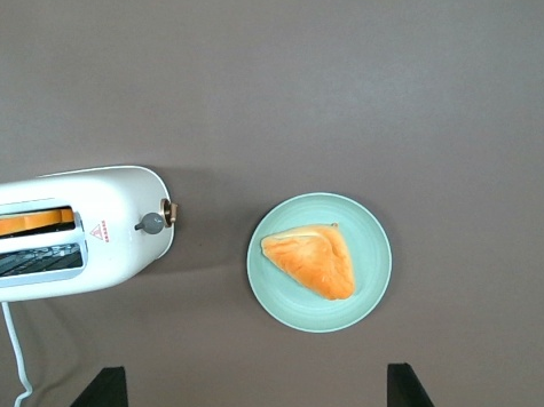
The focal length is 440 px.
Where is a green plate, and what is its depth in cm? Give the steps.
Pixel: (300, 309)
Edges: (247, 262), (391, 262)
Apparent size = 391 - 247 = 144 px
True size ~ 20.0 cm
Distance from the camera = focal length * true size / apparent size = 440 * 20.0 / 144 = 61.1 cm
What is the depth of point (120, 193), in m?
0.48
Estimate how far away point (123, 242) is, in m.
0.47
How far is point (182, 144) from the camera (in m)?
0.61
